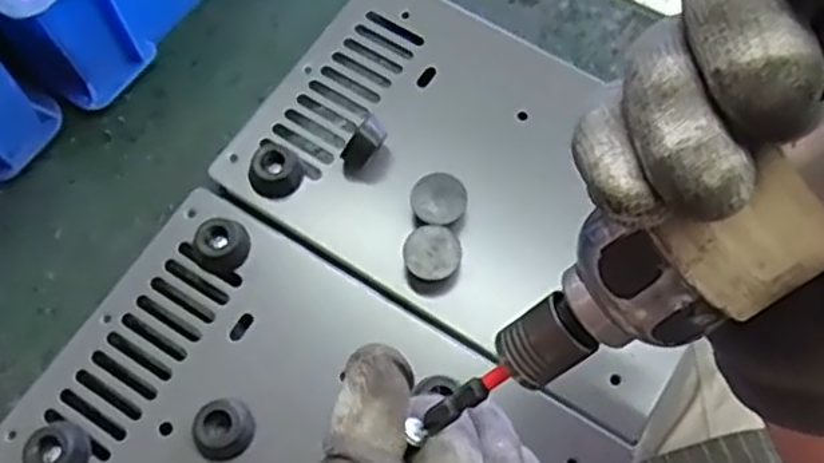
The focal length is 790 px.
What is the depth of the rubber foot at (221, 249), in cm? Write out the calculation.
Opposite edges: (191, 246), (250, 246)
Physical span ≈ 2.7 cm
Span in the image = 250 - 191 = 59 px
Distance from the camera = focal length * physical span / span in the image = 790 * 2.7 / 59 = 36.2 cm
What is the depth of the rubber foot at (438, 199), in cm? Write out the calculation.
Opposite edges: (409, 199), (467, 199)
Physical span ≈ 2.6 cm
Span in the image = 467 - 409 = 58 px
Distance from the camera = focal length * physical span / span in the image = 790 * 2.6 / 58 = 35.4 cm
